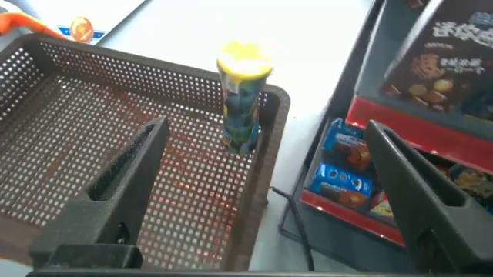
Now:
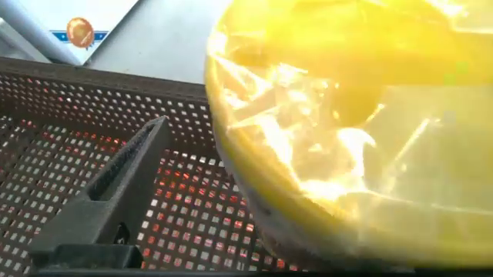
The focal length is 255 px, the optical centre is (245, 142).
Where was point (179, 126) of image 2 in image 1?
[180, 86]
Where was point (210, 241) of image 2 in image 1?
[192, 144]
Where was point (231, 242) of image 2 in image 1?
[203, 145]
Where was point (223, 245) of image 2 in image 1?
[199, 146]
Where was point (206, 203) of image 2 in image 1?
[191, 127]
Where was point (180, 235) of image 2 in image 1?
[176, 141]
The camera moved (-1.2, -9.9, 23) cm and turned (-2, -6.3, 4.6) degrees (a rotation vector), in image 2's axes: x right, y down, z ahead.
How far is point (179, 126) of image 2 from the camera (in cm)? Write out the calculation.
Match in image 1: (180, 86)
Lens distortion: small
Corrected for the turn = (180, 86) rotated by (2, 6.3, -4.6) degrees = (204, 82)
Disparity in y = 82 − 126 = -44 px
Pixels from centre = 82 − 142 = -60 px
Depth = (focal length × move down − pixels from centre × move ahead) / disparity = (255 × (-9.9) − (-60) × 23) / (-44) = (-2524.5 − (-1380)) / (-44) = -1144.5 / (-44) = 26.0 cm
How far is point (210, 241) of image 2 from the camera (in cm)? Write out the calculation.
Match in image 1: (192, 144)
Lens distortion: small
Corrected for the turn = (192, 144) rotated by (2, 6.3, -4.6) degrees = (221, 138)
Disparity in y = 138 − 241 = -103 px
Pixels from centre = 138 − 142 = -4 px
Depth = (focal length × move down − pixels from centre × move ahead) / disparity = (255 × (-9.9) − (-4) × 23) / (-103) = (-2524.5 − (-92)) / (-103) = -2432.5 / (-103) = 23.6 cm
